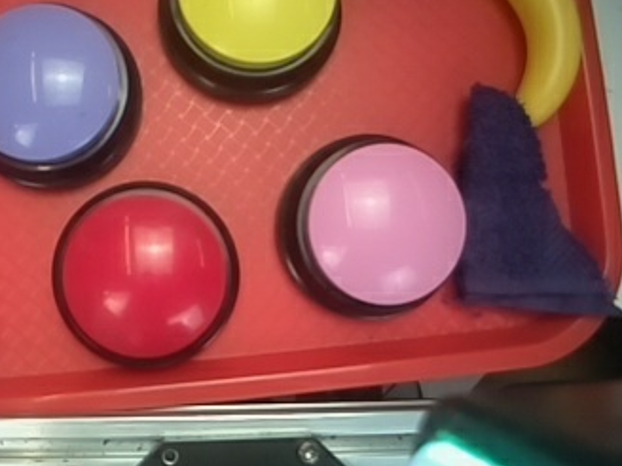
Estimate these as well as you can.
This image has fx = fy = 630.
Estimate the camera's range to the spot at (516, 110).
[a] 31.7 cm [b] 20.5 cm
a

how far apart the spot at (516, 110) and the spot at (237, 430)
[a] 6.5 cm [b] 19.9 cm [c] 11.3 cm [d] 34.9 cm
b

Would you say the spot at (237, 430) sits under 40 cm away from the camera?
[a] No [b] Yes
b

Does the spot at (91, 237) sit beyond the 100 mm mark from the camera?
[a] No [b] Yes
b

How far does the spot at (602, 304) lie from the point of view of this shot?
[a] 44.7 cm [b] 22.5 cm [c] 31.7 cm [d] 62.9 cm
c

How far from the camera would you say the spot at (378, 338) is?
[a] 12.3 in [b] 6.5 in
a

